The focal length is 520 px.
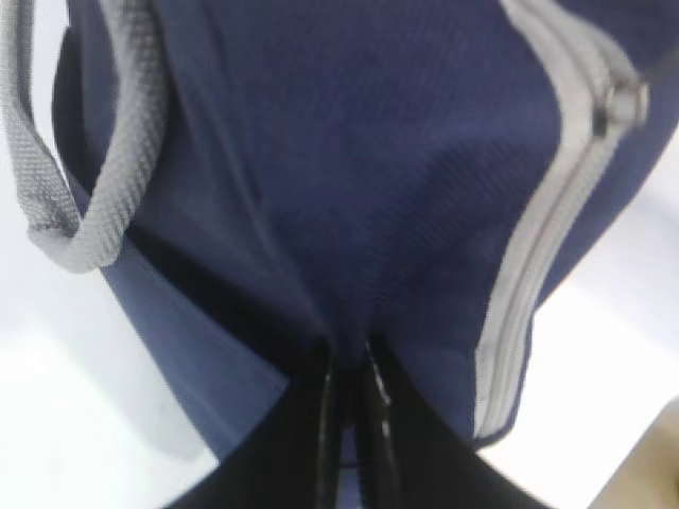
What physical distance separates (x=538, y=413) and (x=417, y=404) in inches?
10.79

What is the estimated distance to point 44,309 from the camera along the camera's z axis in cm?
28.5

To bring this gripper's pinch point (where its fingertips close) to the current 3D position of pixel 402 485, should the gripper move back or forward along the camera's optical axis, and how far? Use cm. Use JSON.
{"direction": "back", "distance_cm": 5.5}

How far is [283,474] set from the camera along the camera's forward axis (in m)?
0.067

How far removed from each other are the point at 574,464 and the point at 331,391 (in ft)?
0.938

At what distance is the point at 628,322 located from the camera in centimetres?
37.2

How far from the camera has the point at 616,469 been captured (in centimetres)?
32.1

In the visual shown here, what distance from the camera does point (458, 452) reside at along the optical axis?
0.074 meters

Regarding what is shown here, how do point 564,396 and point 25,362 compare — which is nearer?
point 25,362

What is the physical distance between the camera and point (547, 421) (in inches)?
12.75

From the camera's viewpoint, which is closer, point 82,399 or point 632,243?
point 82,399

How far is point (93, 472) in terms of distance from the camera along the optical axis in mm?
258

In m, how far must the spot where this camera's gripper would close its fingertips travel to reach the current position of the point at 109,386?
0.204

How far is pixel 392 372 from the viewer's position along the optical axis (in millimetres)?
97

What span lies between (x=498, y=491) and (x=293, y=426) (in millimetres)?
31

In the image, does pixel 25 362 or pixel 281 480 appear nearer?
pixel 281 480

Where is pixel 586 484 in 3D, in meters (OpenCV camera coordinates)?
(0.146, 0.146, 0.312)

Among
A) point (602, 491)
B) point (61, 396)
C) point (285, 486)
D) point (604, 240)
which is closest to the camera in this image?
point (285, 486)

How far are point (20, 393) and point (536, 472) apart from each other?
0.935 feet

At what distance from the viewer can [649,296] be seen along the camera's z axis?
0.388 metres

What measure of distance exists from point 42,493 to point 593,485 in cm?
29.9

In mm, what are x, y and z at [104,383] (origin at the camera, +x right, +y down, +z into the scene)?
(-124, 77, 277)

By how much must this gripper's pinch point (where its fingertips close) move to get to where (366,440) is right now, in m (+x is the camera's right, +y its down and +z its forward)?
(0.002, 0.004, -0.029)

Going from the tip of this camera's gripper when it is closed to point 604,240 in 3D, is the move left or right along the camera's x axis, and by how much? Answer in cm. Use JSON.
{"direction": "right", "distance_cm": 19.9}

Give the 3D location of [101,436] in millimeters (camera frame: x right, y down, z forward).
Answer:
(-120, 100, 265)

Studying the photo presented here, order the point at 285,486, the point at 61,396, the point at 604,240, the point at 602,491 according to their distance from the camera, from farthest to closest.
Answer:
the point at 604,240 → the point at 602,491 → the point at 61,396 → the point at 285,486

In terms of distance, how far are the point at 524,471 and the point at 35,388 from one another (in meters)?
0.272
